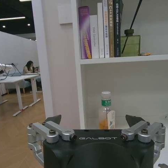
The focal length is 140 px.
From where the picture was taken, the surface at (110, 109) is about 58.5 cm away.
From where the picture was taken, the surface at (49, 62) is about 78.7 cm away.
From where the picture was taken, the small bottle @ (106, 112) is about 57.0 cm away.
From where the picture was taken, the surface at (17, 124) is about 249.3 cm away.
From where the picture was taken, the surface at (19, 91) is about 305.0 cm away.
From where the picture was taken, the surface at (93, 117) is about 81.4 cm away.
